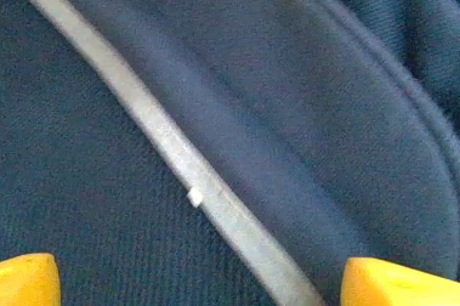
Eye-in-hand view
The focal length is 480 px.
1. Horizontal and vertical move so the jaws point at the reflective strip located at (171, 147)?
Left: 0.8 centimeters, up: 0.2 centimeters
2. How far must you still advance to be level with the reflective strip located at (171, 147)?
4.7 centimeters
